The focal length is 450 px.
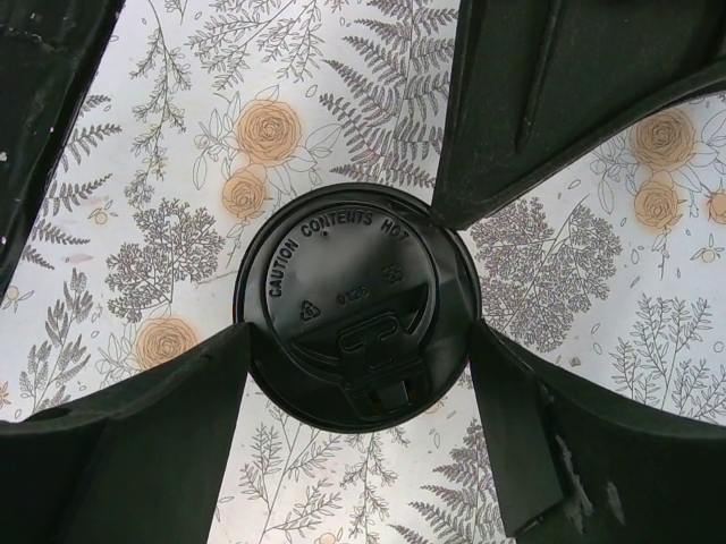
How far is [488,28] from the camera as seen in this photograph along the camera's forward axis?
12.2 centimetres

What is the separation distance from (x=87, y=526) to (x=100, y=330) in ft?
0.79

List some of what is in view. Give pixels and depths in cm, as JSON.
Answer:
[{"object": "lid", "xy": [357, 304], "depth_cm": 14.9}]

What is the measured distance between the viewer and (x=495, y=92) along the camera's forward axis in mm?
129

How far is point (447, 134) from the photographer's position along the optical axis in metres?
0.14

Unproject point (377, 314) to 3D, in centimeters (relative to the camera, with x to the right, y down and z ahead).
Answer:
(0.5, 1.3, 14.9)

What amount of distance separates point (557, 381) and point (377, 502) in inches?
8.43

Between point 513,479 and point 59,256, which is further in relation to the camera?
point 59,256

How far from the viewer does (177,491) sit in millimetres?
92

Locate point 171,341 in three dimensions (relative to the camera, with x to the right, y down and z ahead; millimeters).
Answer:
(-118, 40, 273)

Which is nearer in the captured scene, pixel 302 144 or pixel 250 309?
pixel 250 309

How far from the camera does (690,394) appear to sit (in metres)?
0.27

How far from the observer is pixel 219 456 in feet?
0.39

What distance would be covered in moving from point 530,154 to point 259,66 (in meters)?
0.20

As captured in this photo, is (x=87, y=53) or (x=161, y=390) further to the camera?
(x=87, y=53)

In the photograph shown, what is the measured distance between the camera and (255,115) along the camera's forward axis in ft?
0.89

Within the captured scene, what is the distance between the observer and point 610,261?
0.27 meters

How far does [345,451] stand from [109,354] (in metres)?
0.16
